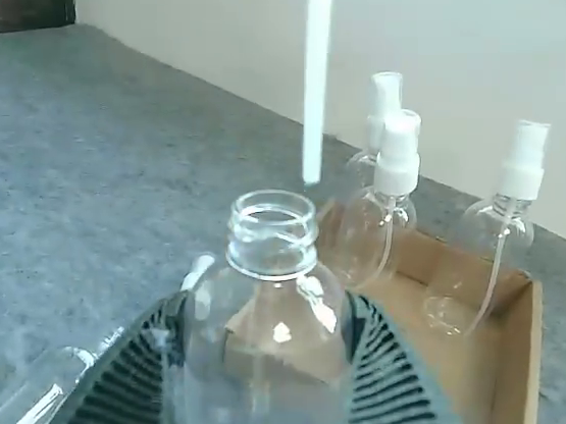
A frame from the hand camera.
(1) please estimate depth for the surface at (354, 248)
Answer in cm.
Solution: 28.4
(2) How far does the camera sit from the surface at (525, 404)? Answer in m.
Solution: 0.224
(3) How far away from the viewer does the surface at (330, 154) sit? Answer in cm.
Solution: 49.4
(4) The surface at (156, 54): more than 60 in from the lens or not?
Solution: no
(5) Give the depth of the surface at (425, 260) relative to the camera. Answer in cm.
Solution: 33.5
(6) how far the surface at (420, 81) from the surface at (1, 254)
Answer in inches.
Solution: 15.1
